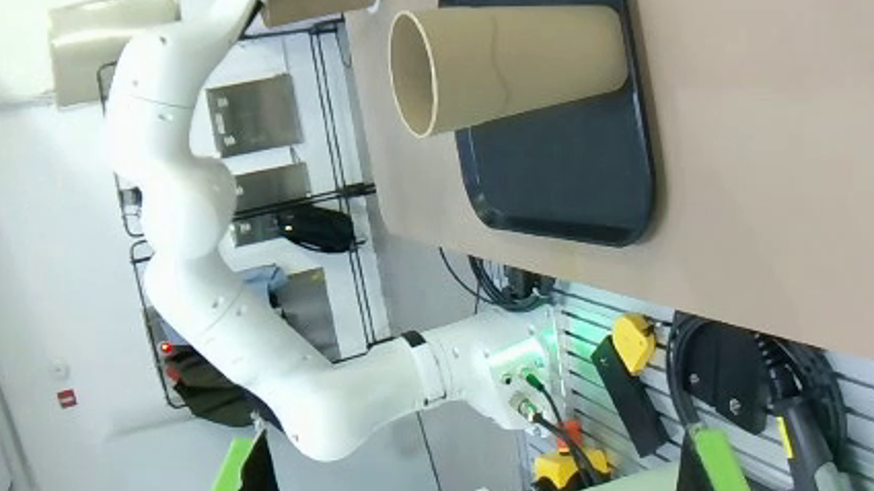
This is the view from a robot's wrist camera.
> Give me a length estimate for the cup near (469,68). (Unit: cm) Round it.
17 centimetres
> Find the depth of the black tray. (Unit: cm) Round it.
64 centimetres
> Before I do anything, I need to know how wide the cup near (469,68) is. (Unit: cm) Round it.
7 centimetres
